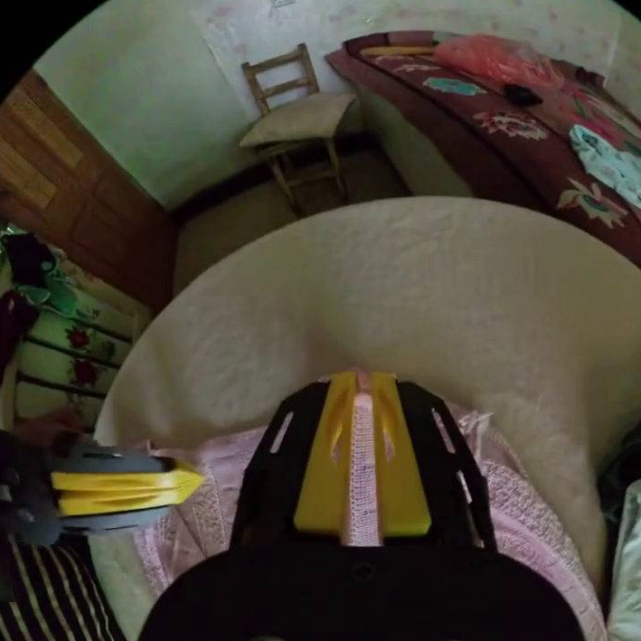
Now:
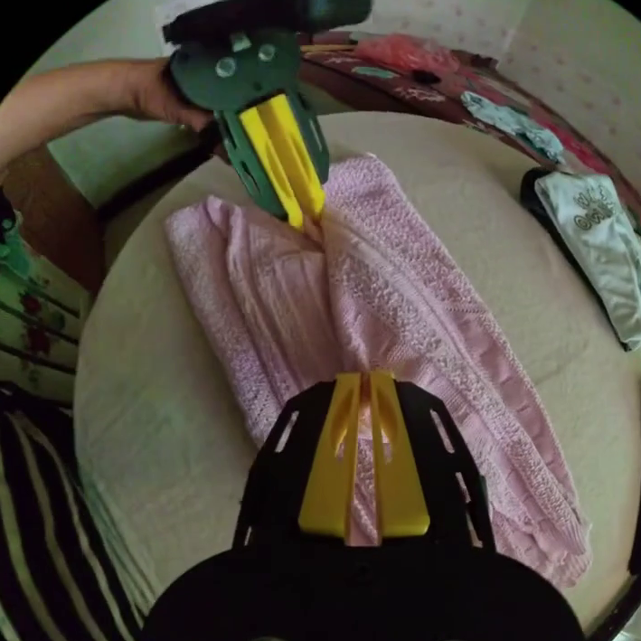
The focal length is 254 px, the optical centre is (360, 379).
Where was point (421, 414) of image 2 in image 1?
on the gripper
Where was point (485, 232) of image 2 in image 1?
hidden
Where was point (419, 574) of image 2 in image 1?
on the gripper
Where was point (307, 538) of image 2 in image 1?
on the gripper
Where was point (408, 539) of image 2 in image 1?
on the gripper
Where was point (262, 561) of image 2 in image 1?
on the gripper
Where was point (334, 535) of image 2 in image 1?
on the gripper
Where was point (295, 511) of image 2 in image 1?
on the gripper
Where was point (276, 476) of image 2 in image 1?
on the gripper
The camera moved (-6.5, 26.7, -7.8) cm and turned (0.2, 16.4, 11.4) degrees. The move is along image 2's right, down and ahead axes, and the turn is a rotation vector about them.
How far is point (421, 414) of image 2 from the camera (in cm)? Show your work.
In image 1: it moves with the camera, so can't triangulate
Depth: about 9.3 cm
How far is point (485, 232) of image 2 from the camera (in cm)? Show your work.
In image 1: hidden, so can't triangulate
Depth: about 23.2 cm
